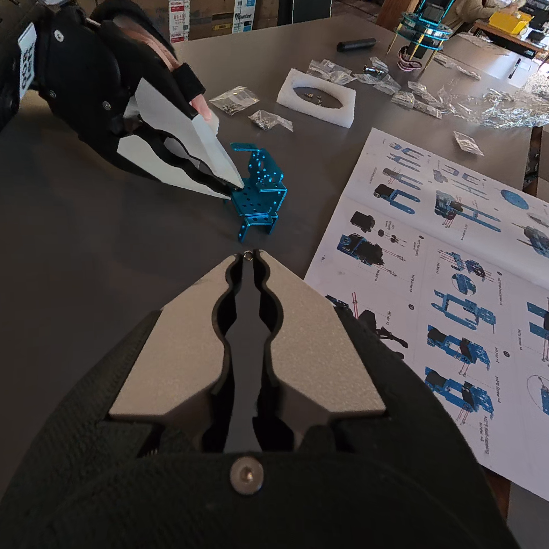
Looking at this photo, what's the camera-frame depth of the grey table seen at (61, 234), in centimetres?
That's 20.3 cm.
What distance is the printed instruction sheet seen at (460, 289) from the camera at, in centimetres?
Depth: 28.4 cm.
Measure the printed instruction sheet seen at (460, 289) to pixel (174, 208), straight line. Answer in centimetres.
Straight line: 27.9 cm.
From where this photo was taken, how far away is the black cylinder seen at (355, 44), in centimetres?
Looks like 66.6 cm.
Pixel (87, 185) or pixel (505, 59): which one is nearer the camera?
Pixel (87, 185) sits closer.
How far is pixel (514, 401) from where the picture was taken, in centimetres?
The camera is 22.8 cm from pixel (514, 401).
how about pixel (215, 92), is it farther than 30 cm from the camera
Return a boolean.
true
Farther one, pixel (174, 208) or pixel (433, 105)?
Looks like pixel (433, 105).
